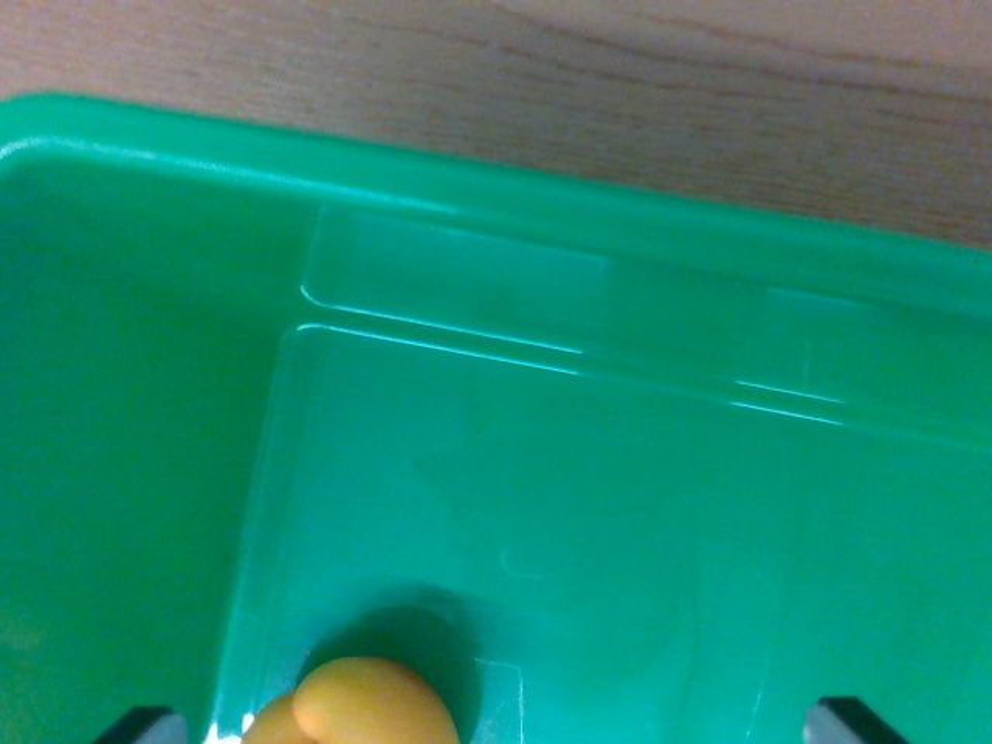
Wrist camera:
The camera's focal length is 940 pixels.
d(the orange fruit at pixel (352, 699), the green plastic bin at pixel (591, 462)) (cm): 9.6
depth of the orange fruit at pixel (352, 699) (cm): 25.5
